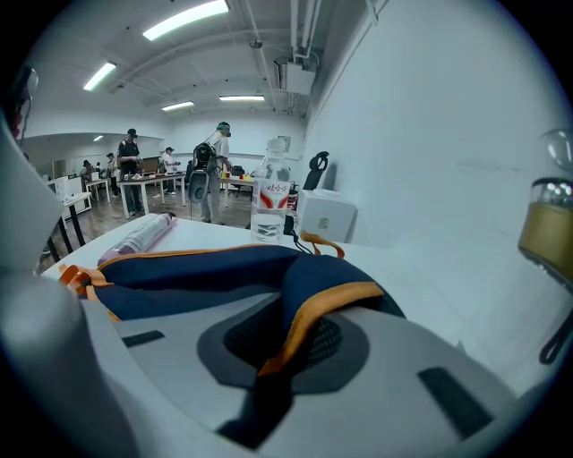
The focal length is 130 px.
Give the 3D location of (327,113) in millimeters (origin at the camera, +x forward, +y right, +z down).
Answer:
(1472, 574, -1553)

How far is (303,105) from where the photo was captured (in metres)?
3.289

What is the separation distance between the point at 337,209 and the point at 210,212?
80.36 inches

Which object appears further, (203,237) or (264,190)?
(203,237)

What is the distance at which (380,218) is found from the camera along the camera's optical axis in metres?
0.472

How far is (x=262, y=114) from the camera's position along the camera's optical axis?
3.790 m

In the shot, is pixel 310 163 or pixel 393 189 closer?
pixel 393 189

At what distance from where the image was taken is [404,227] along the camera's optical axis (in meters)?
0.349

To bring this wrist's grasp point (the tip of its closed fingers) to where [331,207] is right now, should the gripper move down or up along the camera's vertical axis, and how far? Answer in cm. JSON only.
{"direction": "up", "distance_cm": 15.1}

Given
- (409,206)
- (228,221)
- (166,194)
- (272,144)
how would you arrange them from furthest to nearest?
(166,194)
(228,221)
(409,206)
(272,144)

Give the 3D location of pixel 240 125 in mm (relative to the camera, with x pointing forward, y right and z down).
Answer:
(3928, -1572, -3532)

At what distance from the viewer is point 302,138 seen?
419.5cm

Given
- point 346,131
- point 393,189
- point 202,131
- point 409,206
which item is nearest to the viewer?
point 409,206

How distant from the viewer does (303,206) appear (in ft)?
2.269

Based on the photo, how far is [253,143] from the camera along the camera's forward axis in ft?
13.790

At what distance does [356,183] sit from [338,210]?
21.2 centimetres

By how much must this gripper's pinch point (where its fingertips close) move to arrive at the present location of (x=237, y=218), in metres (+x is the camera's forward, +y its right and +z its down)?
(2.523, -0.958, -0.207)

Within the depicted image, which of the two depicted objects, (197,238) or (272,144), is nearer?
(272,144)

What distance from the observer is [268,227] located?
252 mm

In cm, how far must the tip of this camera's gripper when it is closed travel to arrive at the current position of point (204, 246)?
25.0

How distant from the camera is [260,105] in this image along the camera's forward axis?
3519 millimetres

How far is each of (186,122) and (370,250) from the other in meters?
6.563

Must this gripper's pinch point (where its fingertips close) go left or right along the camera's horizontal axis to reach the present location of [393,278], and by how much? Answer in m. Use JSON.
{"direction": "right", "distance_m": 0.267}

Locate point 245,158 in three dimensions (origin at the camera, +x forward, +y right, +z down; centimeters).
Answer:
(445.0, -142.8, -244.4)

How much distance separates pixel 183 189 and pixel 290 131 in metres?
3.804

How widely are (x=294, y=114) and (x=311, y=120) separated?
1409 millimetres

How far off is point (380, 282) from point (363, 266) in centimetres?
5.9
